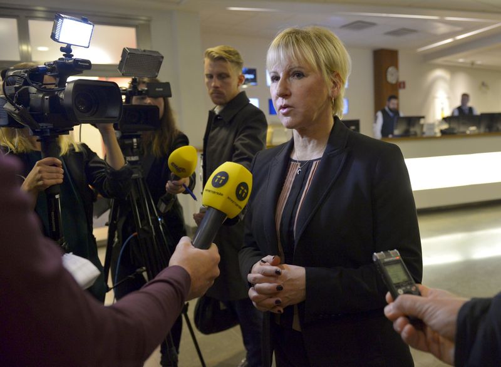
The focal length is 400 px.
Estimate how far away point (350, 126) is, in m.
5.344
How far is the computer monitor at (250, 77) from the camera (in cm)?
736.3
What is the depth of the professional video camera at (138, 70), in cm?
165.8
